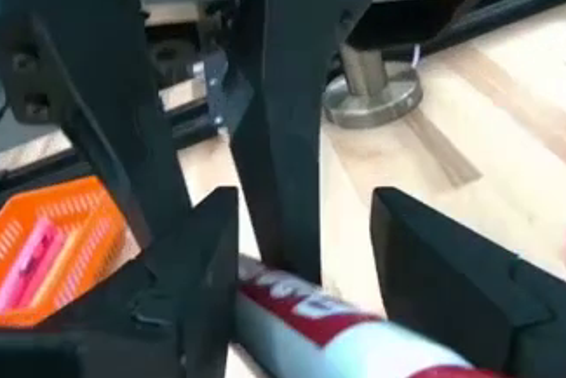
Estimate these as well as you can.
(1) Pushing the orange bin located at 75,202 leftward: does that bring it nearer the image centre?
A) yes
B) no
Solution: B) no
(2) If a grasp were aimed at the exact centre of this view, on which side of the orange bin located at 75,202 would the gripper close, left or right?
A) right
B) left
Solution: A) right
